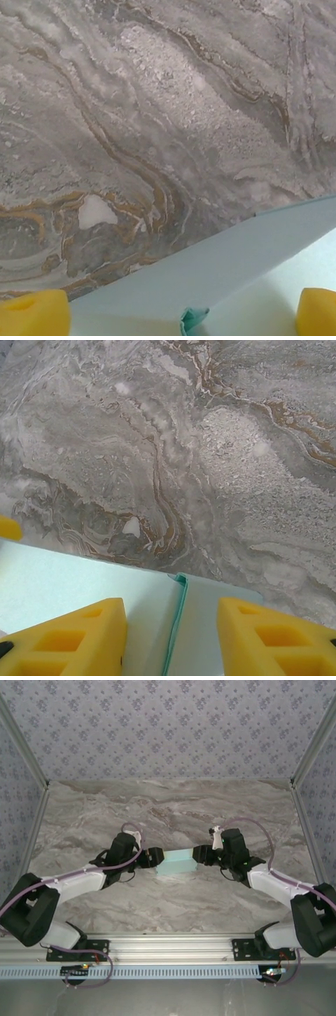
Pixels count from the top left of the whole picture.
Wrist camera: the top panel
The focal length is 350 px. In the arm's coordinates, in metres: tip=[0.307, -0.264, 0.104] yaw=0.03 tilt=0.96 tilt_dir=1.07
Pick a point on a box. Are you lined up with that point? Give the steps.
Box: pixel (270, 262)
Spot straight below the gripper: (182, 309)
Offset right in the image ≈ 0.028 m
Offset up in the image ≈ 0.013 m
Image right, in the arm's axes = (cos(yaw), sin(yaw)) = (cos(0.03), sin(0.03)) = (1.000, 0.030)
Image up, in the arm's axes = (-sin(yaw), cos(yaw)) = (-0.030, 1.000)
Move = offset right * image right + offset up * image up = 0.028 * (1.000, 0.030) + 0.013 * (-0.030, 1.000) = (0.028, 0.014) m
Goal = tip + move = (0.307, -0.264) + (0.028, 0.014) = (0.335, -0.250) m
Length of the move = sqrt(0.028^2 + 0.014^2) = 0.031 m
Lined up (within 0.02 m)? 0.031 >= 0.02, so no
